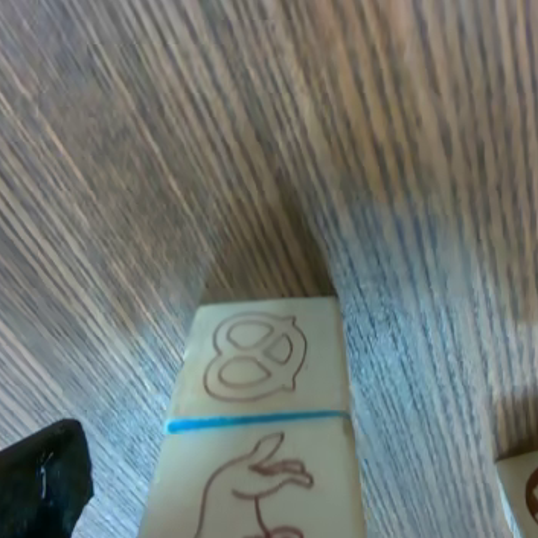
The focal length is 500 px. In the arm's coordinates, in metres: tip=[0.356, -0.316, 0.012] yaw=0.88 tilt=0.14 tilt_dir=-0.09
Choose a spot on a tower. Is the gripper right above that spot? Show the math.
Tower: pixel (258, 395)
Spot straight below the gripper: (321, 368)
Error right in the picture ≈ -0.012 m
Error up in the picture ≈ 0.020 m (measured parallel to the ground, though from here the point appears below the landing spot)
Picture right, in the arm's axes = (cos(yaw), sin(yaw)) = (cos(0.88), sin(0.88)) = (0.637, 0.771)
Picture up, in the arm's axes = (-sin(yaw), cos(yaw)) = (-0.771, 0.637)
Move = error right × picture right + error up × picture up = -0.012 × (0.637, 0.771) + 0.020 × (-0.771, 0.637) = (-0.023, 0.003) m
Target = tip + move = (0.356, -0.316) + (-0.023, 0.003) = (0.333, -0.313) m
Length of the move = √((-0.023)² + 0.003²) = 0.023 m
Lined up (within 0.02 m)? 0.023 ≥ 0.02, so no
